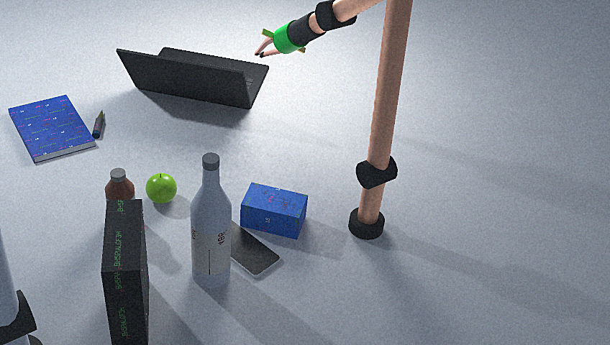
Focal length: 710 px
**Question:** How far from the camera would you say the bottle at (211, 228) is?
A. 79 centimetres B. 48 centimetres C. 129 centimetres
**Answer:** C

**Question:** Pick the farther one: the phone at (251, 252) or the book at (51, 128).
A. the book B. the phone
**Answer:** A

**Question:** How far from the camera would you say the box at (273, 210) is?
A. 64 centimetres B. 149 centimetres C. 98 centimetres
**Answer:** B

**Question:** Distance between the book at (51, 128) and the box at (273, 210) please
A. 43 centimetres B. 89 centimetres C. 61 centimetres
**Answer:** C

